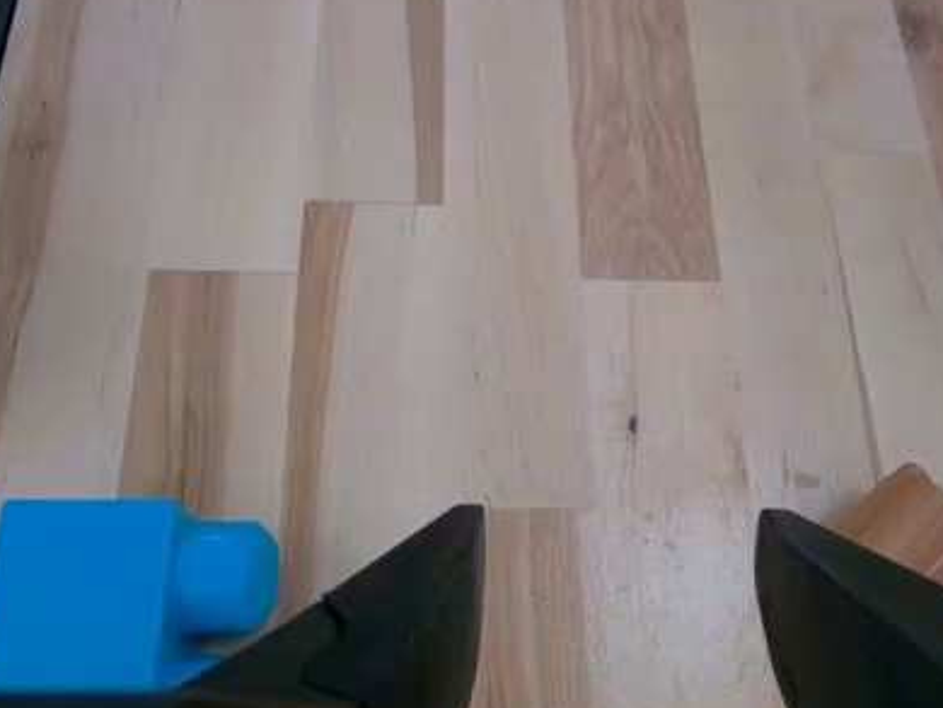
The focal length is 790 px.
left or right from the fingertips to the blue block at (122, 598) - left
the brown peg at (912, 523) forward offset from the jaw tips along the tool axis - 8.5 cm
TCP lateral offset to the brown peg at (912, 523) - right by 8.4 cm
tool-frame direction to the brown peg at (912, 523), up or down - down
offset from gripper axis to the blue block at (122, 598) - left by 10.5 cm, down by 4.5 cm
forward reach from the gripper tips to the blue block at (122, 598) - 5.0 cm
